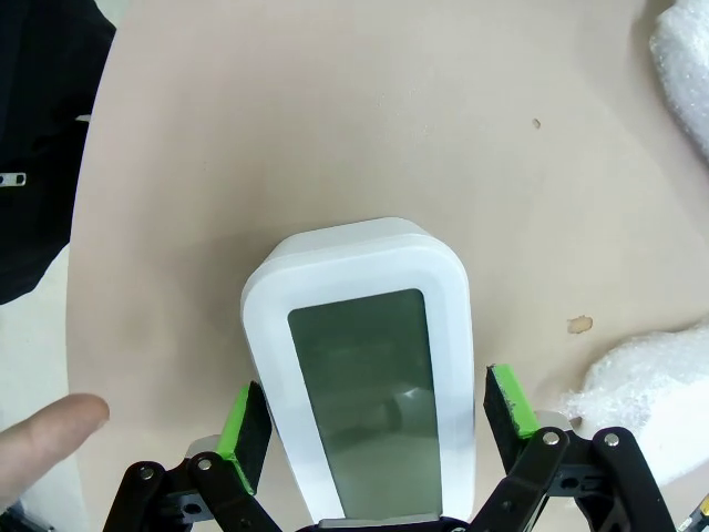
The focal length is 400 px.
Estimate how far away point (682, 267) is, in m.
0.17
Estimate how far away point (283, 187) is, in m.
0.15
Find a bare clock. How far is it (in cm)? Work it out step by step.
Position in the image: (357, 366)
Endpoints: (258, 372), (472, 367)
Size in the image = sqrt((472 - 258)^2 + (372 - 367)^2) = 214 px
True size: about 6.8 cm
Depth = focal length * true size / size in the image = 400 * 6.8 / 214 = 12.7 cm
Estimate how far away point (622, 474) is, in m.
0.07
